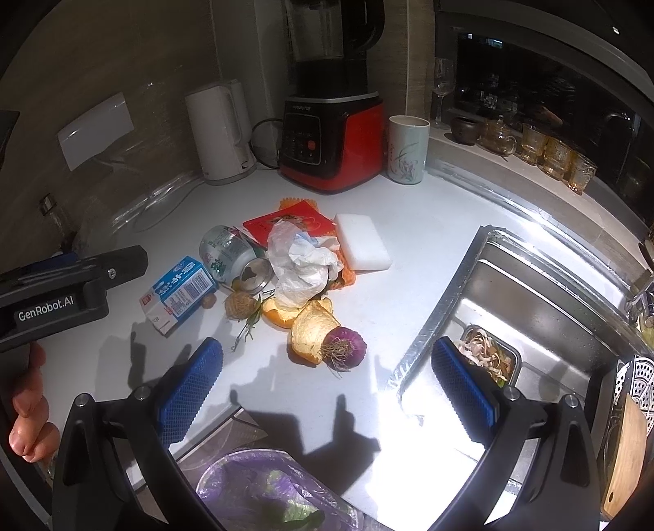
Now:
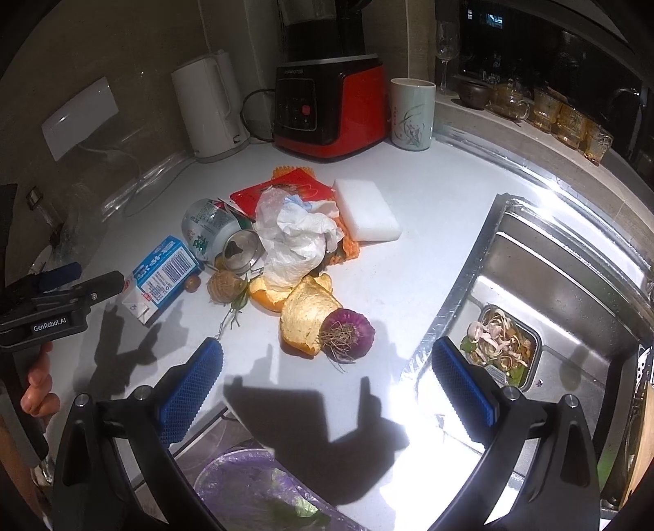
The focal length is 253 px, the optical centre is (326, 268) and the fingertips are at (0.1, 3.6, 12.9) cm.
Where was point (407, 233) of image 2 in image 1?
[396, 264]
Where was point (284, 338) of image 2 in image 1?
[294, 349]
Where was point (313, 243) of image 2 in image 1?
[318, 272]
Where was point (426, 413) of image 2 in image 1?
[409, 415]
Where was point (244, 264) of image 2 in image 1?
[256, 286]
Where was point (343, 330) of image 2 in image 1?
[341, 344]
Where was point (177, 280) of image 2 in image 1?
[196, 297]
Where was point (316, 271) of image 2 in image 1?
[319, 295]
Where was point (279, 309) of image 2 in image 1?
[289, 326]
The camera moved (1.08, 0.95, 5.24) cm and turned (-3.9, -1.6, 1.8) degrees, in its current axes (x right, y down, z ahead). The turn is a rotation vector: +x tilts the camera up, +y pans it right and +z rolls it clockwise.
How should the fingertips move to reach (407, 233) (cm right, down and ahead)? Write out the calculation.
In image 1: (396, 264)
Lens distortion: too large to triangulate
Depth ≈ 30.2 cm
Right of the camera ≈ 10.1 cm
Down from the camera ≈ -4.4 cm
Offset = (right, down, depth) − fingertips = (10.1, -4.4, 30.2) − (0.1, 3.6, 12.9) = (10.0, -8.0, 17.3) cm
Is that point where the fingertips would close? no
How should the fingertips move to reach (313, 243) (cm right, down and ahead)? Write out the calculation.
In image 1: (318, 272)
Lens distortion: small
Without the rotation = (318, 272) rotated by (3.9, 1.6, -1.8) degrees = (325, 255)
Disparity in x = 325 − 313 = 12 px
Pixels from centre = 325 − 326 = -1 px
Depth = (focal length × move right − pixels from centre × move ahead) ÷ disparity = (253 × 1.08 − (-1) × 5.24) ÷ 12 = (273.24 − (-5.24)) ÷ 12 = 278.48 ÷ 12 = 23.2 cm
Right of the camera = (x − centre x) × depth ÷ focal length = (313 − 326) × 23.2 ÷ 253 = -1.2 cm
Down from the camera = (y − centre y) × depth ÷ focal length = (243 − 268) × 23.2 ÷ 253 = -2.3 cm
Offset = (right, down, depth) − fingertips = (-1.2, -2.3, 23.2) − (0.1, 3.6, 12.9) = (-1.3, -5.9, 10.3) cm
Is that point where the fingertips would close? no
